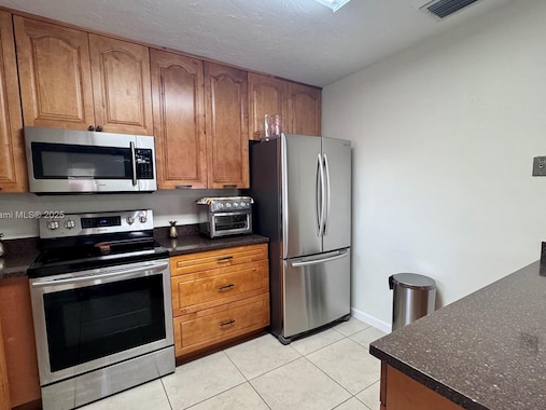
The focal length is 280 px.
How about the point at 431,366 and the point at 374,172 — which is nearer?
the point at 431,366

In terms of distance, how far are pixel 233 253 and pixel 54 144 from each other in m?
1.39

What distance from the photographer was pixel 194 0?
1659mm

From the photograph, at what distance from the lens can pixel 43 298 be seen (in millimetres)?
1571

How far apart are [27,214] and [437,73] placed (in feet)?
10.3

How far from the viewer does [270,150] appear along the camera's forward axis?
7.77ft

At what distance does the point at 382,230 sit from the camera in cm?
255

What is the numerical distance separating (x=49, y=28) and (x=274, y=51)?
1.49m

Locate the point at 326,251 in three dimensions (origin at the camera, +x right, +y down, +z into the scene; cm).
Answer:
(49, 43, 256)

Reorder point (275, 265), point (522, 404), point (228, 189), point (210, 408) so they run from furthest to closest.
point (228, 189)
point (275, 265)
point (210, 408)
point (522, 404)

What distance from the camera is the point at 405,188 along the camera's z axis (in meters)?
2.36

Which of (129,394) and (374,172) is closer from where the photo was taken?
(129,394)

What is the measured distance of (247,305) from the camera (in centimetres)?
235

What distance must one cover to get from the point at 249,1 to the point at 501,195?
1.95 meters

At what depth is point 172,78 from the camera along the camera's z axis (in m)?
2.25

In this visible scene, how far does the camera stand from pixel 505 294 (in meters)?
1.12

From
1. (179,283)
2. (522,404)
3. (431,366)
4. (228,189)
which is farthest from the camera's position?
(228,189)

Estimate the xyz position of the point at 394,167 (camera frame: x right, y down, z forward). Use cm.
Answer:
(104, -31, 243)

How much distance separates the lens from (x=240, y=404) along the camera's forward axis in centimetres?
171

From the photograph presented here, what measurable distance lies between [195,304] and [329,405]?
3.68 ft

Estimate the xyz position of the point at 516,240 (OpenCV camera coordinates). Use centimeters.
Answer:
(152, 22, 176)

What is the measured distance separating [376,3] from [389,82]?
2.75ft
